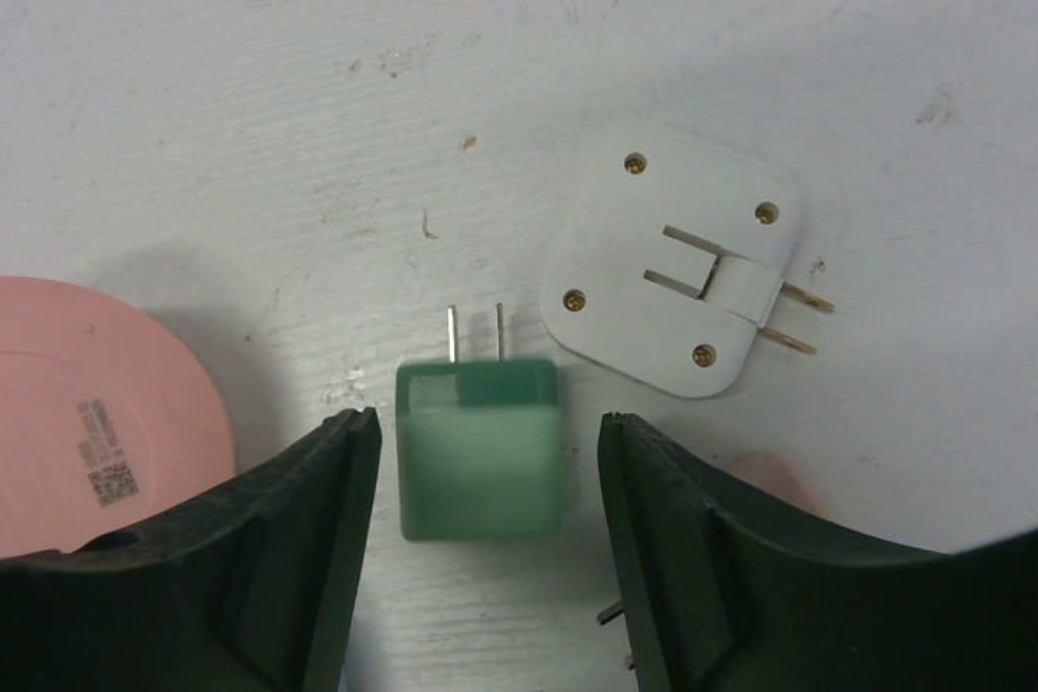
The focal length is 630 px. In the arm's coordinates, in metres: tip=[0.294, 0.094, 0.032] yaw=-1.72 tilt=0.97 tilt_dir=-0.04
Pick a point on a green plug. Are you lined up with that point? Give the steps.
Green plug: pixel (476, 454)
Going straight down, the gripper lands at: (488, 421)
Error right in the image ~ -0.003 m
Error up in the image ~ -0.009 m
Image right, in the arm's axes = (cos(yaw), sin(yaw)) = (cos(-1.72), sin(-1.72)) = (-0.149, -0.989)
Image up, in the arm's axes = (-sin(yaw), cos(yaw)) = (0.989, -0.149)
Move = error right * image right + error up * image up = -0.003 * (-0.149, -0.989) + (-0.009) * (0.989, -0.149) = (-0.008, 0.004) m
New position = tip + move = (0.294, 0.094) + (-0.008, 0.004) = (0.286, 0.098) m
Distance to move = sqrt((-0.008)**2 + 0.004**2) = 0.009 m
Lined up (within 0.02 m)? 0.009 < 0.02, so yes
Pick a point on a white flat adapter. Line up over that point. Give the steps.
White flat adapter: pixel (678, 274)
Going straight down, the gripper lands at: (488, 421)
Error right in the image ~ 0.047 m
Error up in the image ~ 0.037 m
Image right, in the arm's axes = (cos(yaw), sin(yaw)) = (cos(-1.72), sin(-1.72)) = (-0.149, -0.989)
Image up, in the arm's axes = (-sin(yaw), cos(yaw)) = (0.989, -0.149)
Move = error right * image right + error up * image up = 0.047 * (-0.149, -0.989) + 0.037 * (0.989, -0.149) = (0.030, -0.052) m
New position = tip + move = (0.294, 0.094) + (0.030, -0.052) = (0.324, 0.042) m
Distance to move = sqrt(0.030**2 + (-0.052)**2) = 0.060 m
Lined up already (within 0.02 m)? 0.060 >= 0.02, so no
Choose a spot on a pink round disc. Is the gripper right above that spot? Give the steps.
Pink round disc: pixel (22, 411)
Going straight down, the gripper lands at: (488, 421)
Error right in the image ~ -0.113 m
Error up in the image ~ 0.001 m
Image right, in the arm's axes = (cos(yaw), sin(yaw)) = (cos(-1.72), sin(-1.72)) = (-0.149, -0.989)
Image up, in the arm's axes = (-sin(yaw), cos(yaw)) = (0.989, -0.149)
Move = error right * image right + error up * image up = -0.113 * (-0.149, -0.989) + 0.001 * (0.989, -0.149) = (0.018, 0.112) m
New position = tip + move = (0.294, 0.094) + (0.018, 0.112) = (0.312, 0.206) m
Distance to move = sqrt(0.018**2 + 0.112**2) = 0.113 m
Lined up (within 0.02 m)? 0.113 >= 0.02, so no
